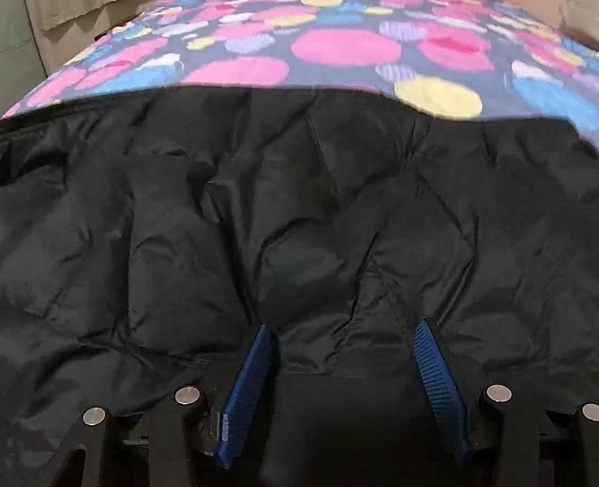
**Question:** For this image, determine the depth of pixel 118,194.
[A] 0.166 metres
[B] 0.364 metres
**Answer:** A

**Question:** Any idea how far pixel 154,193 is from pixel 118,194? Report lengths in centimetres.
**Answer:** 2.6 centimetres

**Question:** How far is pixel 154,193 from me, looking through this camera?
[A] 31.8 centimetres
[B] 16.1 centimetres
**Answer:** B

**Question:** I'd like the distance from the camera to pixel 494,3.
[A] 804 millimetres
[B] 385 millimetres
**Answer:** A

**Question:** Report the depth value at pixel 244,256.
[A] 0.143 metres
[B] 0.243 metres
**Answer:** A

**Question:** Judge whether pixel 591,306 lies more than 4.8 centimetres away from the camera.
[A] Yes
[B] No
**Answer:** A

